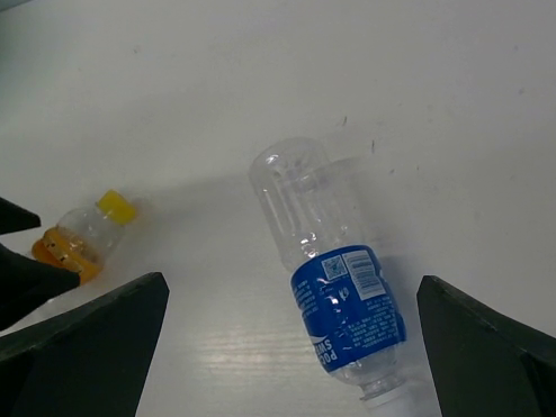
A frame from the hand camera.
depth of pixel x=484, y=324
(Unit: cm) Round it. Spell it out. Nine centimetres.
depth of pixel x=420, y=411
(Unit: cm) Round it. Spell it out. Twenty-nine centimetres.
depth of pixel x=348, y=61
(Unit: cm) Round it. Spell it out. Forty centimetres.
